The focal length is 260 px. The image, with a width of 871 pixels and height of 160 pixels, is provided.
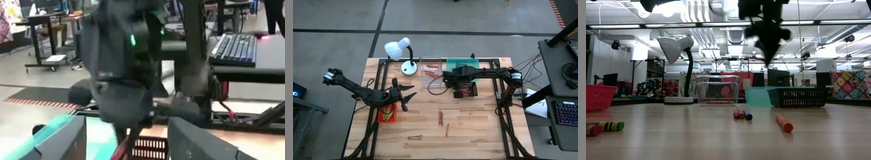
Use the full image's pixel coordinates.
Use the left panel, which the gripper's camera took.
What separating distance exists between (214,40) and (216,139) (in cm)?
123.9

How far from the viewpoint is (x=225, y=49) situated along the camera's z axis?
42.58 inches

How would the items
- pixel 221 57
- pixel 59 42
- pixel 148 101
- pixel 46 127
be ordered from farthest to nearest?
pixel 59 42 > pixel 221 57 > pixel 46 127 > pixel 148 101

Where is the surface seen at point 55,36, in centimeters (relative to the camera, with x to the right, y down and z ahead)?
(-169.2, -85.1, 482.8)

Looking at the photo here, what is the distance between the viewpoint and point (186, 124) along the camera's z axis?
99mm

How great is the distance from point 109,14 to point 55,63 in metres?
4.350

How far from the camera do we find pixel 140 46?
0.292 meters

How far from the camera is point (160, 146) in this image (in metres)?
0.575

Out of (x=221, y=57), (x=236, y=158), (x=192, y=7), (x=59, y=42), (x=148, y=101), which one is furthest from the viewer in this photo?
(x=59, y=42)

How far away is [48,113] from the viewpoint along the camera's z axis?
9.105ft

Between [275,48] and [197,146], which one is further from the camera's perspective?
[275,48]

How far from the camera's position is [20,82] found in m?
3.819

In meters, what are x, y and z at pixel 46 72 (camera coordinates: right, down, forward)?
(-1.618, -0.122, 4.175)

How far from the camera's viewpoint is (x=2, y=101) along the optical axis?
316.9 centimetres

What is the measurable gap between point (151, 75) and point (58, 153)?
0.260 m

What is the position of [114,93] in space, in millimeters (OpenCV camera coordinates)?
(-33, 16, 299)

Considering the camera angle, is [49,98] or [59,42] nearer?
[49,98]

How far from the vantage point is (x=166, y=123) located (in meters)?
0.731

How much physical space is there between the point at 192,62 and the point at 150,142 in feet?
0.715

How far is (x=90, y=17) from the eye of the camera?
275 mm

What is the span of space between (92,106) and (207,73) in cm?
37.5

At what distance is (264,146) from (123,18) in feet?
1.636
